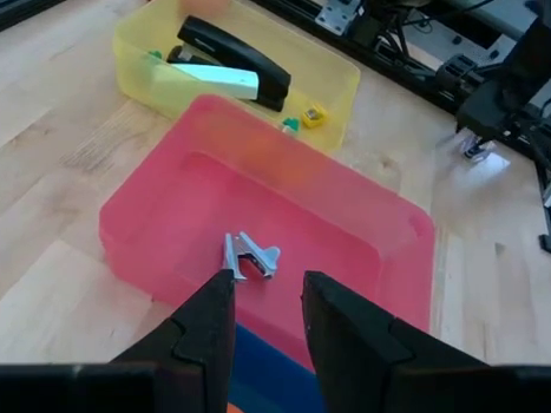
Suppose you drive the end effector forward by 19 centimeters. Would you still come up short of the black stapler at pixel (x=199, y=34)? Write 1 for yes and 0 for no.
1
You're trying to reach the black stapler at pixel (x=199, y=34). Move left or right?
Left
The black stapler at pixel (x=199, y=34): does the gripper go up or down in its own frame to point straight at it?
Up
